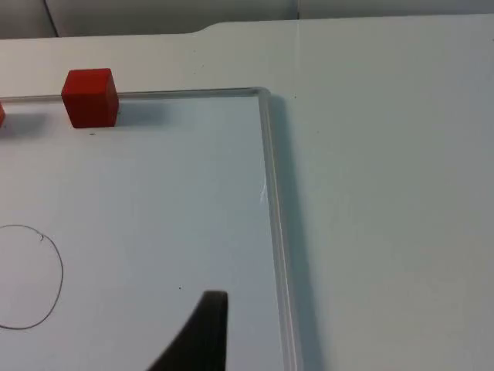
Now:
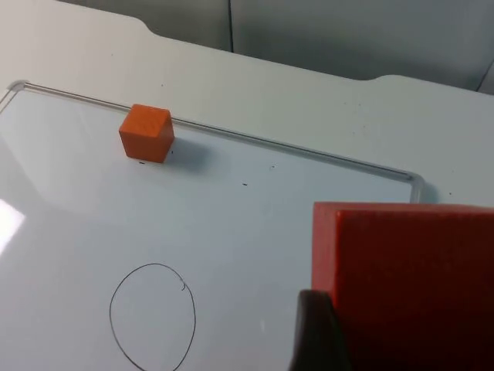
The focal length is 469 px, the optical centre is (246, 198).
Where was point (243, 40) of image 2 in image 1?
[68, 30]
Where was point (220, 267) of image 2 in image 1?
[81, 211]
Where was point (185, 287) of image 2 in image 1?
[44, 238]
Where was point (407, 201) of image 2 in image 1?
[258, 111]
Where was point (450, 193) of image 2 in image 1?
[294, 98]
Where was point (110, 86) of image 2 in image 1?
out of view
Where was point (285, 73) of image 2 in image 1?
[115, 41]
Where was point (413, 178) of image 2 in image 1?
[258, 91]
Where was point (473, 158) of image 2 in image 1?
[307, 68]
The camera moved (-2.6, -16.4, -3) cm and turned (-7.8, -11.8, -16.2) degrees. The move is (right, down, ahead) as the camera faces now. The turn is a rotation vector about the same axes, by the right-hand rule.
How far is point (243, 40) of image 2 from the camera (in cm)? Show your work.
Match in image 1: (68, 30)
Lens distortion: small
Corrected for the turn = (68, 30) rotated by (7.8, 11.8, 16.2) degrees = (226, -67)
Shift in y = -67 − 40 = -107 px
Pixels from centre = -67 − 198 = -265 px
Depth = (focal length × move down − pixels from centre × move ahead) ÷ shift = (469 × (-16.4) − (-265) × (-3)) ÷ (-107) = (-7691.6 − 795) ÷ (-107) = -8486.6 ÷ (-107) = 79.3 cm
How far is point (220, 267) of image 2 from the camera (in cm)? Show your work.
Match in image 1: (81, 211)
Lens distortion: small
Corrected for the turn = (81, 211) rotated by (7.8, 11.8, 16.2) degrees = (193, 117)
Shift in y = 117 − 267 = -150 px
Pixels from centre = 117 − 198 = -81 px
Depth = (focal length × move down − pixels from centre × move ahead) ÷ shift = (469 × (-16.4) − (-81) × (-3)) ÷ (-150) = (-7691.6 − 243) ÷ (-150) = -7934.6 ÷ (-150) = 52.9 cm
